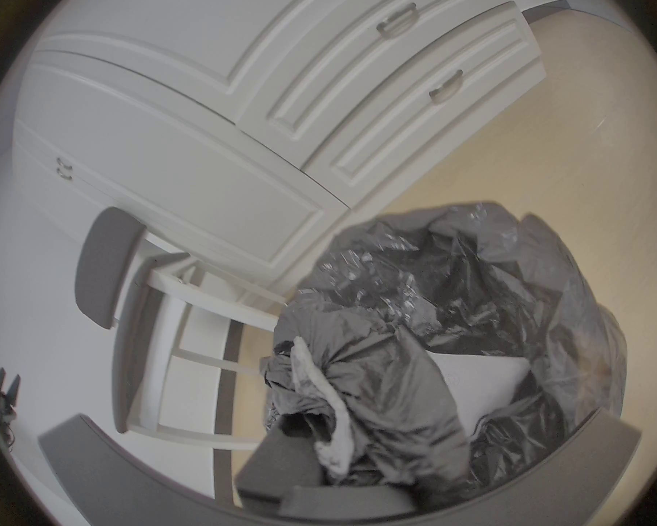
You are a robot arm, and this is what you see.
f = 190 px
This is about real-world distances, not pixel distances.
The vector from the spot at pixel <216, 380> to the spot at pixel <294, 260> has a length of 797 millimetres.
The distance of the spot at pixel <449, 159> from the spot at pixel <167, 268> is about 692 millimetres.
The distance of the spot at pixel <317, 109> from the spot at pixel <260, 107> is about 121 millimetres.
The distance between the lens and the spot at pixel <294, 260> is 669 millimetres.
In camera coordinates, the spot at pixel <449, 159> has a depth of 415 millimetres.
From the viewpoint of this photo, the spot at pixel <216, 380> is 805 millimetres away.
